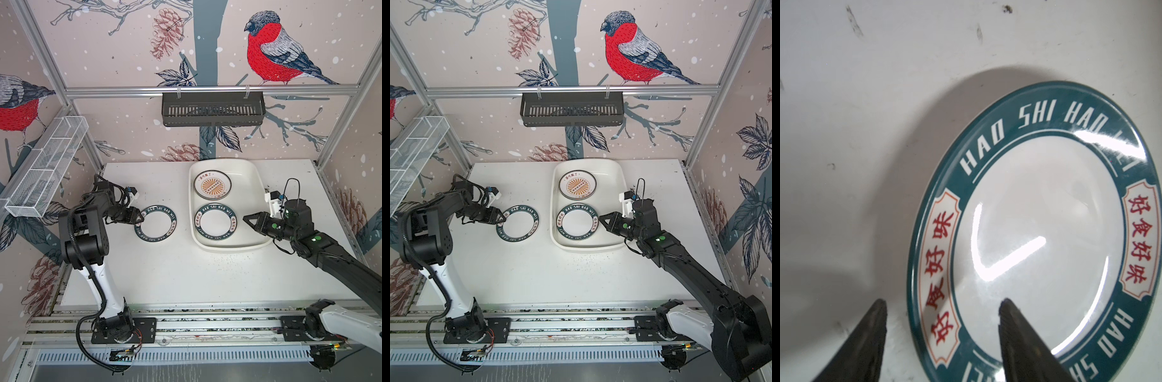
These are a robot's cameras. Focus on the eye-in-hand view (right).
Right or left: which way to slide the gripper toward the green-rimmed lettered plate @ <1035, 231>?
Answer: Right, I think.
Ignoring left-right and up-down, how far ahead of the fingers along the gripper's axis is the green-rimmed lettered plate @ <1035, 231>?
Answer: Approximately 4.6 cm.
